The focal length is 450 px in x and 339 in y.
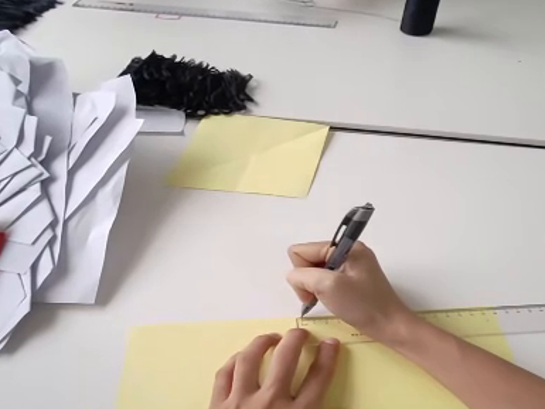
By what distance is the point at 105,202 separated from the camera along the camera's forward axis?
1.408 ft

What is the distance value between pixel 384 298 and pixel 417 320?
31 mm

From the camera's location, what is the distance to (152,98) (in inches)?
22.73

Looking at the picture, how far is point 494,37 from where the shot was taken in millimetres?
716

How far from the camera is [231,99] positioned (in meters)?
0.582

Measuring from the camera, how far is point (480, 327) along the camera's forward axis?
1.078 feet

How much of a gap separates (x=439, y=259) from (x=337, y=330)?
5.26 inches

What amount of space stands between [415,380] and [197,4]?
80.8 cm

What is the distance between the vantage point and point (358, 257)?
30.8cm

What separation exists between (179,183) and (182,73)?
216mm

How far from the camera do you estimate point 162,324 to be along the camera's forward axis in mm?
353

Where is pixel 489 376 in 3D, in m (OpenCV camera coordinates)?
(0.141, 0.146, 0.254)

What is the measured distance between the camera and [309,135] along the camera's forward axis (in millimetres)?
542

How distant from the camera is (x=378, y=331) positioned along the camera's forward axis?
287 millimetres

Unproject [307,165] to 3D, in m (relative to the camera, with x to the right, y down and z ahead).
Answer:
(0.039, -0.051, 0.501)

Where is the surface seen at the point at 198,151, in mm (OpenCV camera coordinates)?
(-78, -70, 527)

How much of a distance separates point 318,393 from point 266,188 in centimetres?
27.6
